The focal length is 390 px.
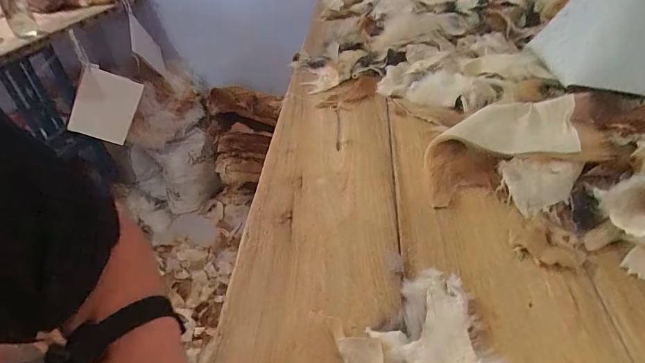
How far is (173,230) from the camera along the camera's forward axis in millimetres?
1746

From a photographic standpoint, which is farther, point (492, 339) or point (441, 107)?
point (441, 107)

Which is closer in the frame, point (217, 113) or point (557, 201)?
point (557, 201)

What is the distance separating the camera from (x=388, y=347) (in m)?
0.38

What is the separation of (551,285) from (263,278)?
1.095ft

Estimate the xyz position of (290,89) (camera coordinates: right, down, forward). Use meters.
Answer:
(-0.069, -0.196, 0.833)

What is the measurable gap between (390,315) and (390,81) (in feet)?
1.65

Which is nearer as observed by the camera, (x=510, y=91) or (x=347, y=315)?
(x=347, y=315)

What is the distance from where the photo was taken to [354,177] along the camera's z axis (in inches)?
24.34

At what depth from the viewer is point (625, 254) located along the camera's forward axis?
46.1 cm

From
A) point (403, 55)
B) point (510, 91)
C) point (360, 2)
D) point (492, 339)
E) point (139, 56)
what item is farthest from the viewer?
point (139, 56)

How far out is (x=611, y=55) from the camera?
2.156 ft

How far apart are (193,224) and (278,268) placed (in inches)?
53.86

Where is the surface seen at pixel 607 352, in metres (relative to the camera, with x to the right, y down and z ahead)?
(0.281, 0.169, 0.383)

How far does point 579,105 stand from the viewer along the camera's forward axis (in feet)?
1.96

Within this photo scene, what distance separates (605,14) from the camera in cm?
67.4

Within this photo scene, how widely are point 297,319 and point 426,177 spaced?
0.938 ft

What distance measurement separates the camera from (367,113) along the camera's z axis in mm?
735

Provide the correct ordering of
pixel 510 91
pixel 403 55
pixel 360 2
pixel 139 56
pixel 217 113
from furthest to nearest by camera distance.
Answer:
pixel 217 113 > pixel 139 56 > pixel 360 2 > pixel 403 55 > pixel 510 91

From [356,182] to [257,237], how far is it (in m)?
0.18

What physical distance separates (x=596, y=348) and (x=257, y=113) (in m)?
1.39

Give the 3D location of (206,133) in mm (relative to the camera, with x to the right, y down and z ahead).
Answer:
(-503, -209, 1688)

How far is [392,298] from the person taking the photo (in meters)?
0.44
